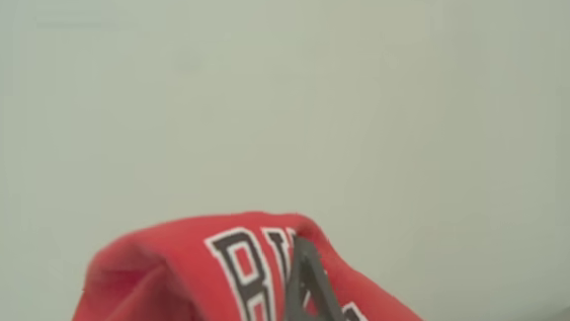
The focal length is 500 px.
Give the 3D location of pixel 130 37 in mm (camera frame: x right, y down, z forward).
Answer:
(-163, -126, 545)

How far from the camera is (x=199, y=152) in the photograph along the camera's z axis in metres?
0.585

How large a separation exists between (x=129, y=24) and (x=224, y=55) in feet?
0.348

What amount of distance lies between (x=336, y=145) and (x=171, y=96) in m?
0.222

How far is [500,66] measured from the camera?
79.2cm

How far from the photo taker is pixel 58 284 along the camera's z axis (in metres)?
0.518

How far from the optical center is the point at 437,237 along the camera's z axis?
75.1 centimetres

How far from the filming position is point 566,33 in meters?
0.860

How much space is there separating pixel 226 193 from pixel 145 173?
0.321 ft

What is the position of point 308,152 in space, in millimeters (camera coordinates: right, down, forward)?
(28, -10, 647)

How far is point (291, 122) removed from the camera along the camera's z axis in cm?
63.4

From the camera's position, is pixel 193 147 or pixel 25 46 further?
pixel 193 147

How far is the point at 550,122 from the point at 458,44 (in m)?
0.249

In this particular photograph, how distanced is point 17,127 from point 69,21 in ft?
0.382

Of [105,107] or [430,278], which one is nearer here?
[105,107]

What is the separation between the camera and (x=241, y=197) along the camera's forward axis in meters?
0.608

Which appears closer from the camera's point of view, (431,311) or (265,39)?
(265,39)

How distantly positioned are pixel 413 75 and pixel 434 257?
0.897 feet

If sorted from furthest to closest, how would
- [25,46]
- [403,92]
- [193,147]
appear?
1. [403,92]
2. [193,147]
3. [25,46]

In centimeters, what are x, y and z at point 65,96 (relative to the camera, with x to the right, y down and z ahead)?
(-22.4, -6.3, 52.0)

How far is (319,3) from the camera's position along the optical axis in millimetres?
643

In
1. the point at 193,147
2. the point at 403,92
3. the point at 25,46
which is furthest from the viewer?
the point at 403,92

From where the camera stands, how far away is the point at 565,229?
887 millimetres
